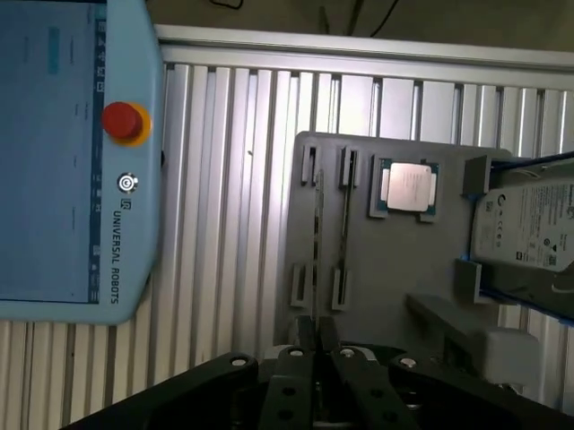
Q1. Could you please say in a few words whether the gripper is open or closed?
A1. It looks nearly closed

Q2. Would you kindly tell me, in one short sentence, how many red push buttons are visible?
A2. There is one red push button.

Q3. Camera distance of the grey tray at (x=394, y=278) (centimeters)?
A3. 33.1 centimeters

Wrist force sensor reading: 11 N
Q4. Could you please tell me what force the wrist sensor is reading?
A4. 11 N

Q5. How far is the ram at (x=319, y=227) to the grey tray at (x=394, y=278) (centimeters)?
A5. 8.5 centimeters

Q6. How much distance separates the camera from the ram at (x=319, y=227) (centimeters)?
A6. 32.7 centimeters

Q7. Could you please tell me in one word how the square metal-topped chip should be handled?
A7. Gently

